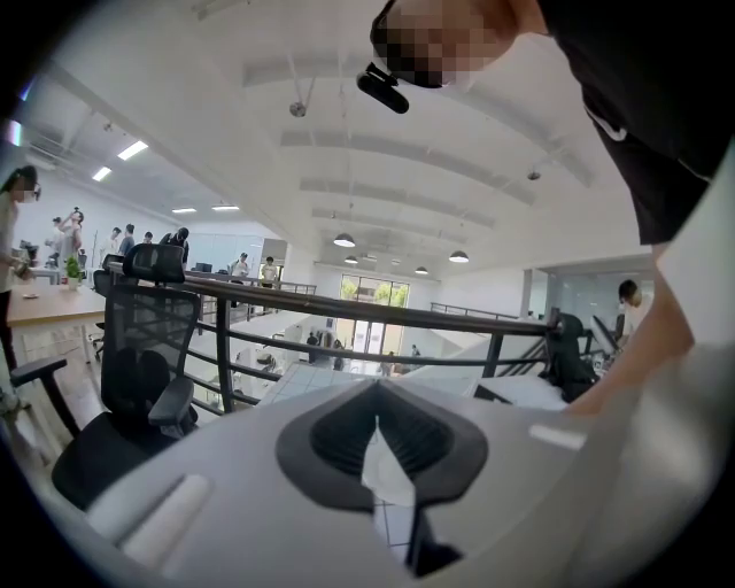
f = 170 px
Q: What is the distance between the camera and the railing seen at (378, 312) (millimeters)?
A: About 722 millimeters from the camera.
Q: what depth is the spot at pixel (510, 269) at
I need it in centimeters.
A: About 387.8 centimeters from the camera.
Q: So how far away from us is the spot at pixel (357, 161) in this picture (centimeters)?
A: It's roughly 306.2 centimeters from the lens.
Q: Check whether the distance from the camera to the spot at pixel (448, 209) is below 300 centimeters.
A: No
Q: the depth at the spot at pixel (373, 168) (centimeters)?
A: Maybe 322.6 centimeters.
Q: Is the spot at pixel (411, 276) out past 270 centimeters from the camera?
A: Yes
